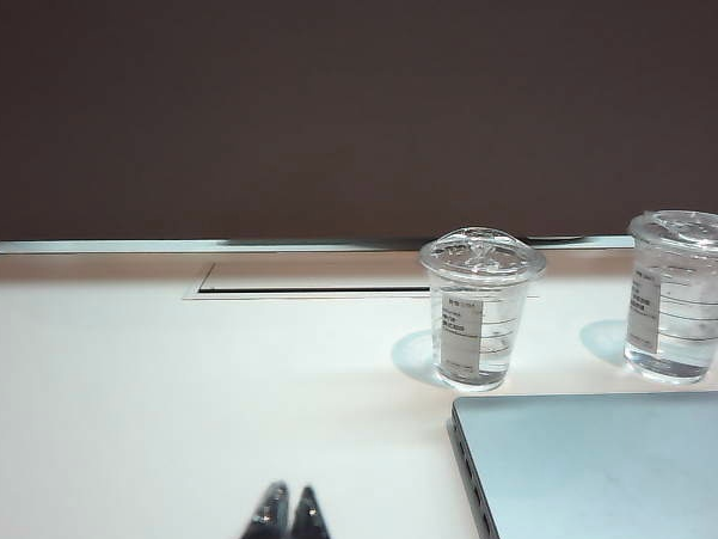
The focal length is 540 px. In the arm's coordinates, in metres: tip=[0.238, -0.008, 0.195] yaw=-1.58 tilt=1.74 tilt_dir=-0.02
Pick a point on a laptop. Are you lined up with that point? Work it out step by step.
Laptop: pixel (605, 479)
Spot straight below the gripper: below the image
Gap right in the image ≈ 0.159 m
Gap up in the image ≈ 0.191 m
Image right, in the arm's axes = (cos(yaw), sin(yaw)) = (cos(-1.58), sin(-1.58)) = (-0.009, -1.000)
Image up, in the arm's axes = (-sin(yaw), cos(yaw)) = (1.000, -0.009)
Move = gap right × image right + gap up × image up = 0.159 × (-0.009, -1.000) + 0.191 × (1.000, -0.009) = (0.190, -0.161) m
Goal = tip + move = (0.238, -0.008) + (0.190, -0.161) = (0.428, -0.169) m
Distance to move = √(0.190² + (-0.161)²) = 0.249 m
Lined up (within 0.02 m)? 0.249 ≥ 0.02, so no
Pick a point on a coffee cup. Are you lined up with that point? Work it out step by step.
Coffee cup: pixel (479, 308)
Spot straight below the gripper: below the image
Gap right in the image ≈ 0.104 m
Gap up in the image ≈ 0.294 m
Image right, in the arm's axes = (cos(yaw), sin(yaw)) = (cos(-1.58), sin(-1.58)) = (-0.009, -1.000)
Image up, in the arm's axes = (-sin(yaw), cos(yaw)) = (1.000, -0.009)
Move = gap right × image right + gap up × image up = 0.104 × (-0.009, -1.000) + 0.294 × (1.000, -0.009) = (0.293, -0.107) m
Goal = tip + move = (0.238, -0.008) + (0.293, -0.107) = (0.531, -0.115) m
Distance to move = √(0.293² + (-0.107)²) = 0.312 m
Lined up (within 0.02 m)? 0.312 ≥ 0.02, so no
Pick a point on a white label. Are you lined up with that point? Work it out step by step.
White label: pixel (464, 334)
Spot straight below the gripper: below the image
Gap right in the image ≈ 0.095 m
Gap up in the image ≈ 0.300 m
Image right, in the arm's axes = (cos(yaw), sin(yaw)) = (cos(-1.58), sin(-1.58)) = (-0.009, -1.000)
Image up, in the arm's axes = (-sin(yaw), cos(yaw)) = (1.000, -0.009)
Move = gap right × image right + gap up × image up = 0.095 × (-0.009, -1.000) + 0.300 × (1.000, -0.009) = (0.299, -0.098) m
Goal = tip + move = (0.238, -0.008) + (0.299, -0.098) = (0.537, -0.106) m
Distance to move = √(0.299² + (-0.098)²) = 0.315 m
Lined up (within 0.02 m)? 0.315 ≥ 0.02, so no
